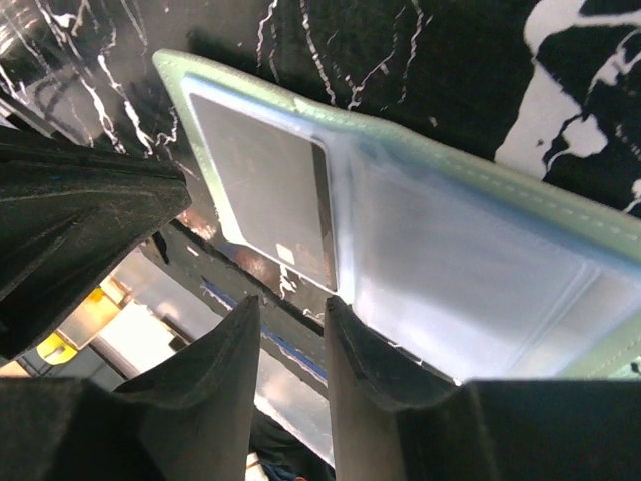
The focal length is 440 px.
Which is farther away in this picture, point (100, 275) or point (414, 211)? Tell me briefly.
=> Probably point (100, 275).
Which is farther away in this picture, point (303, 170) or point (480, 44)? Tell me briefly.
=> Probably point (303, 170).
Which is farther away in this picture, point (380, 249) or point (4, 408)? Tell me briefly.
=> Probably point (380, 249).
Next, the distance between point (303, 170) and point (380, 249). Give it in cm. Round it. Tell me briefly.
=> Roughly 3 centimetres in a straight line.
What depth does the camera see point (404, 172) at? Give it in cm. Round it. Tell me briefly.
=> About 11 centimetres from the camera.
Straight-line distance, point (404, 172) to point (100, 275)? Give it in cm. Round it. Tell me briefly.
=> Around 11 centimetres, point to point.
